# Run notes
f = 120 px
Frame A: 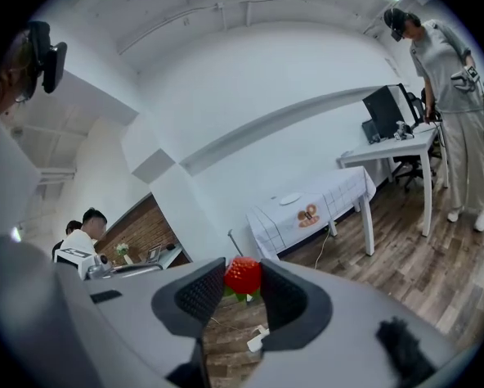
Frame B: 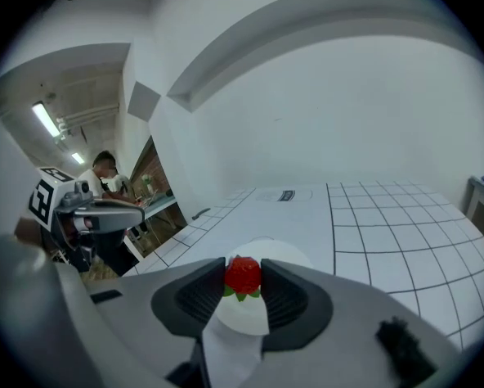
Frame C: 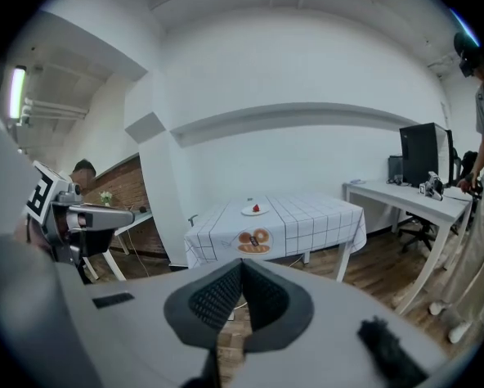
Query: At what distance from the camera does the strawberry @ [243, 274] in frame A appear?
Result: It's about 90 mm away.
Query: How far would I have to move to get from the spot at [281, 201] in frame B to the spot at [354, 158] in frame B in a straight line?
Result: Around 345 mm, point to point.
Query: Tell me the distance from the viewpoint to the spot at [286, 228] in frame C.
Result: Its depth is about 444 mm.
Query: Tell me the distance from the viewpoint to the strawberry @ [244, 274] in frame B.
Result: Maybe 94 mm.
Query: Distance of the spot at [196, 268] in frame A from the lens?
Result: About 77 mm.
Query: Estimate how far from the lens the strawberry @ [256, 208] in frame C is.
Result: Approximately 633 mm.
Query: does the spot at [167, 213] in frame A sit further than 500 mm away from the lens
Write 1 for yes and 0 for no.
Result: 1
